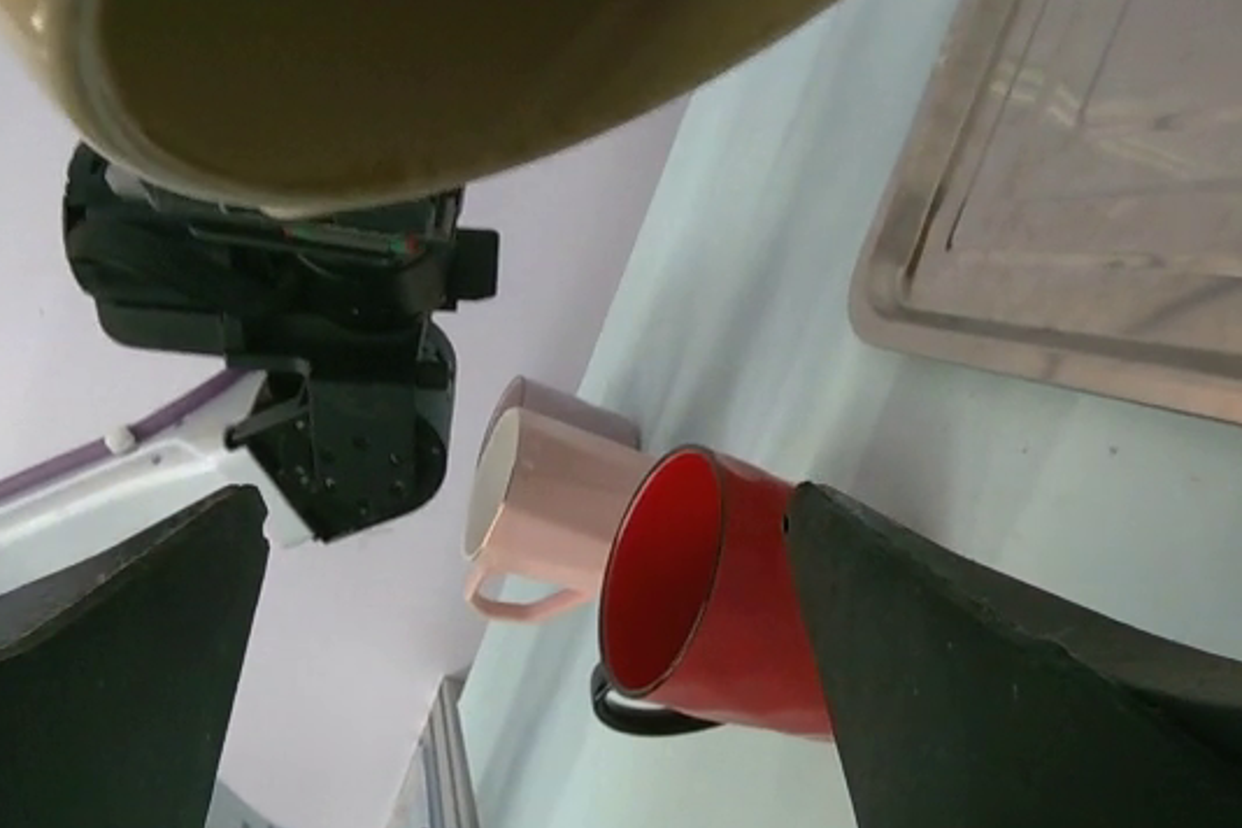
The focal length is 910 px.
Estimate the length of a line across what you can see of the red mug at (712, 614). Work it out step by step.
Actual size ≈ 9.1 cm
Edges: (710, 726), (716, 454)
Apparent size = √((716 − 710)² + (726 − 454)²) = 272 px
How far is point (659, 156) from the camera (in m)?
0.813
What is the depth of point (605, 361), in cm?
75.0
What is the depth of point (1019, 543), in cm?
27.8
